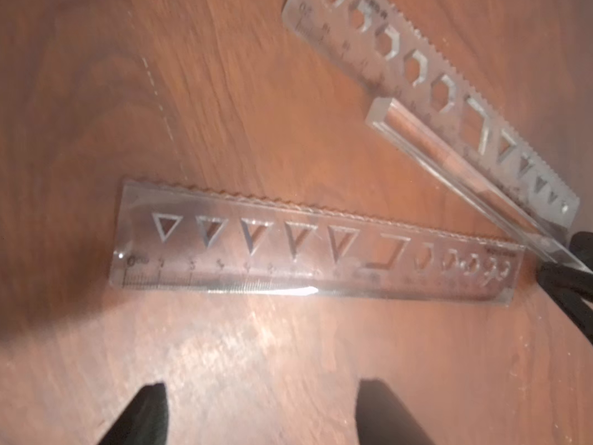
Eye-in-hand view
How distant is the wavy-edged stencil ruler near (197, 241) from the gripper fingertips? 0.049 metres
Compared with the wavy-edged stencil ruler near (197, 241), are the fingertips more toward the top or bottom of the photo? bottom
